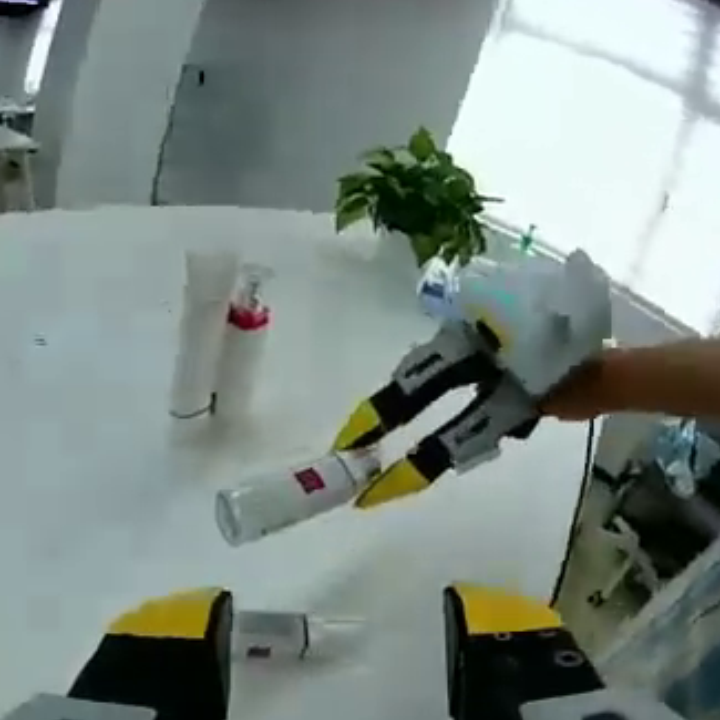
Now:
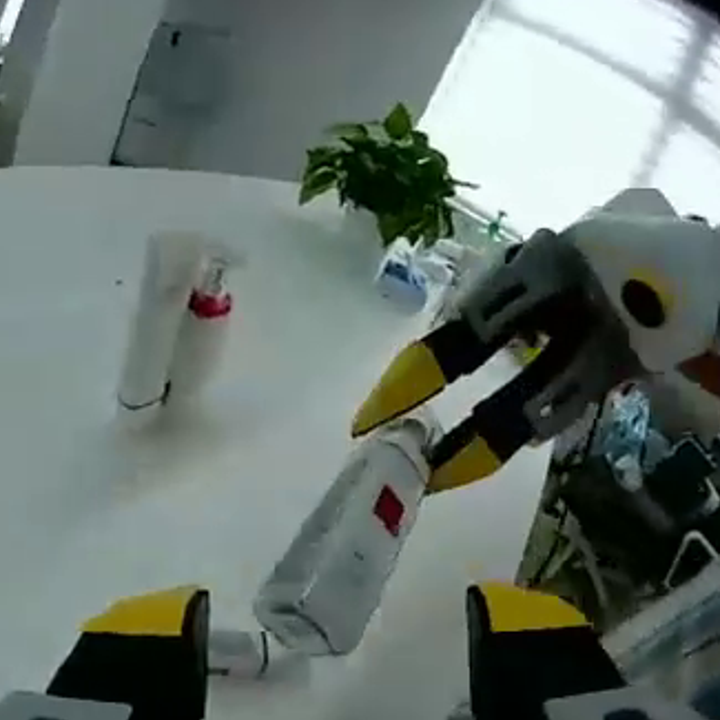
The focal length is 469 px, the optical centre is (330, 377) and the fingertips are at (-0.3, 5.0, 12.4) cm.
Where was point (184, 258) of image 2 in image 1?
[219, 272]
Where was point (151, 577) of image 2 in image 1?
[200, 567]
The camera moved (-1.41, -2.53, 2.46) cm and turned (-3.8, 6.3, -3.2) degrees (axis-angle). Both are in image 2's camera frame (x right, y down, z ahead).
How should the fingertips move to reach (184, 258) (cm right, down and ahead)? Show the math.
Same point in image 1: (219, 272)
Lens distortion: too large to triangulate
Depth by eye ~ 31.7 cm
Right of the camera ~ -10.4 cm
Down from the camera ~ -8.5 cm
From the fingertips = (right, down, depth) - fingertips = (-10.4, -8.5, 31.7) - (-0.3, 5.0, 12.4) = (-10.1, -13.5, 19.3) cm
Is that point where the fingertips would close? no
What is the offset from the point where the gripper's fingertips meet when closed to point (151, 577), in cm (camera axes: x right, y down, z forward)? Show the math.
Same point in image 1: (200, 567)
Lens distortion: too large to triangulate
Depth by eye ~ 28.6 cm
Right of the camera ~ -12.3 cm
Down from the camera ~ 13.8 cm
From the fingertips = (right, down, depth) - fingertips = (-12.3, 13.8, 28.6) - (-0.3, 5.0, 12.4) = (-12.0, 8.8, 16.2) cm
Is that point where the fingertips would close? no
